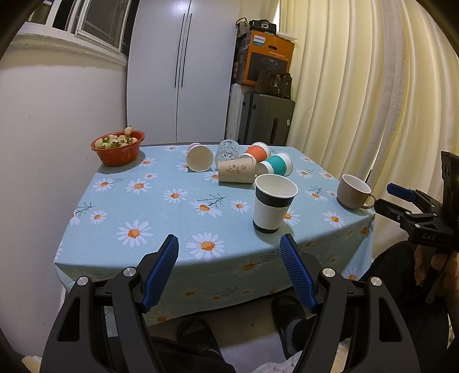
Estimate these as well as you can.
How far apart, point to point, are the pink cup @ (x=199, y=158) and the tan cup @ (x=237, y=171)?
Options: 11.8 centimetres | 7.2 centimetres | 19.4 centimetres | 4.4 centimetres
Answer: 11.8 centimetres
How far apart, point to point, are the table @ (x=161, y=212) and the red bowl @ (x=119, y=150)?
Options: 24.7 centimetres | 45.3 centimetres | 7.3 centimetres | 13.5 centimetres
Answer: 24.7 centimetres
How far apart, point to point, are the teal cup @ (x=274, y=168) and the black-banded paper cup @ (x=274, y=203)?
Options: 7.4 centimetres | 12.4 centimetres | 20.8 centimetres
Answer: 20.8 centimetres
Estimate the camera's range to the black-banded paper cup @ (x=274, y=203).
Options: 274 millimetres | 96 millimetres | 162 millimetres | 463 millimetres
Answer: 274 millimetres
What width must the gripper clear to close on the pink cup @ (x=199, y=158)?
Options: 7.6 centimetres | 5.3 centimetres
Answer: 7.6 centimetres
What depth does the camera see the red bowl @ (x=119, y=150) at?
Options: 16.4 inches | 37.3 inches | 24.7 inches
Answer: 16.4 inches
